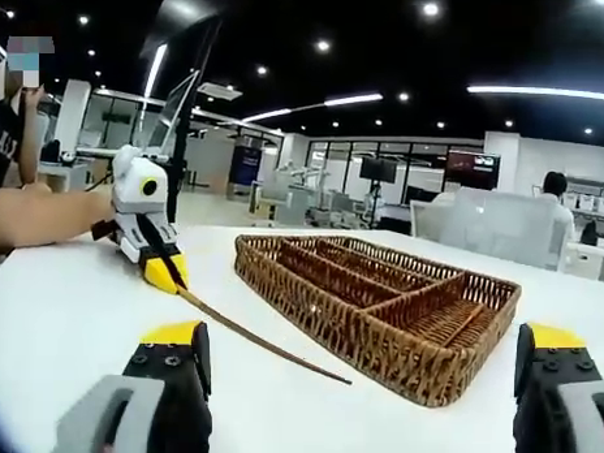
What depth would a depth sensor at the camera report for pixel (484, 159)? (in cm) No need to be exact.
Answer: 242
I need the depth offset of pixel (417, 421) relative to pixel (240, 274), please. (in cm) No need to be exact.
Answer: -25
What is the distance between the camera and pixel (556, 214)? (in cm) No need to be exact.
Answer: 65
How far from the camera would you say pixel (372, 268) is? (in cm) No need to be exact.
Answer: 41
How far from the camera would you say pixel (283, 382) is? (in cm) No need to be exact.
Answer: 19
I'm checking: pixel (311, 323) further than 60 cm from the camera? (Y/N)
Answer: N
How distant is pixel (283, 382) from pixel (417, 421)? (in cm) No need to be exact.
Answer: 10
